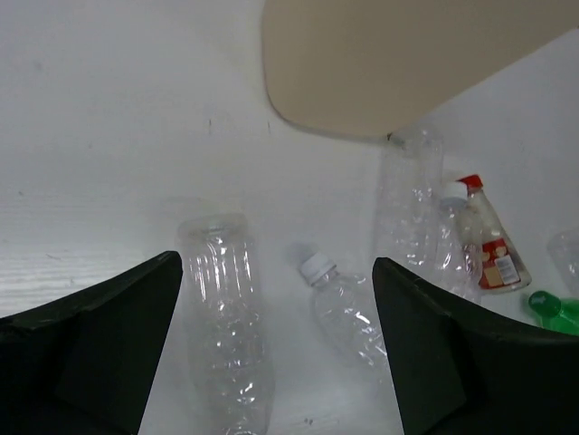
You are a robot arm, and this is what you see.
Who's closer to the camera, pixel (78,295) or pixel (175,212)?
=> Pixel (78,295)
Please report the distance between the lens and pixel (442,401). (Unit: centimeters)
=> Roughly 8.0 cm
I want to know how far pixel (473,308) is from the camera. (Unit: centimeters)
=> Roughly 8.9 cm
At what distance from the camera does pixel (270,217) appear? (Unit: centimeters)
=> Roughly 36.1 cm
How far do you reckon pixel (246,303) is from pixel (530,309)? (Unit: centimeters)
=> Roughly 40.8 cm
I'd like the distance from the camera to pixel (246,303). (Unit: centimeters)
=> Roughly 33.3 cm
